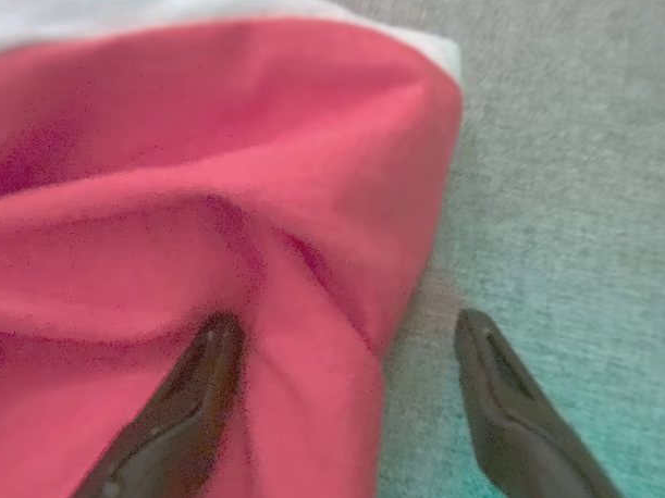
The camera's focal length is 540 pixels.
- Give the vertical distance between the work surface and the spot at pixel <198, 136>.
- 30 mm.
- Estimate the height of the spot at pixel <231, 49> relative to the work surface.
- 40 mm.
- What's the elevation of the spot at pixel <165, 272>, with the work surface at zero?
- 22 mm.
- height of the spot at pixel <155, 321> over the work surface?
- 18 mm.
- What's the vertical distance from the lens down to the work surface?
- 109 mm.
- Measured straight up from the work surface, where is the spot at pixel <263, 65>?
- 37 mm.
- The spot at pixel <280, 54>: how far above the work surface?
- 38 mm.
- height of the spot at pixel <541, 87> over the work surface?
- 0 mm.
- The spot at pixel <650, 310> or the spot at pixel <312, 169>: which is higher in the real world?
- The spot at pixel <312, 169>.
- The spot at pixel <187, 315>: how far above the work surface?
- 16 mm.
